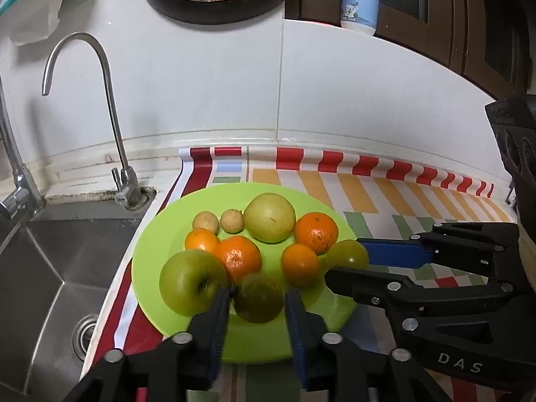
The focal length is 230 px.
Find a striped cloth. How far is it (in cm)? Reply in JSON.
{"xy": [392, 189], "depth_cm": 34.5}
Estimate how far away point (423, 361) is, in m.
0.061
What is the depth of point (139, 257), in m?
0.199
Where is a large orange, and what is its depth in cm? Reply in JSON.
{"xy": [239, 259], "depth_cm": 18.2}
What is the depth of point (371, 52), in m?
0.243
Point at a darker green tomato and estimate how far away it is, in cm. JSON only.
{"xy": [259, 298], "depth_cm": 11.5}
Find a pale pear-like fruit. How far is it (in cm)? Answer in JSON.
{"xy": [269, 217], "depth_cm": 21.4}
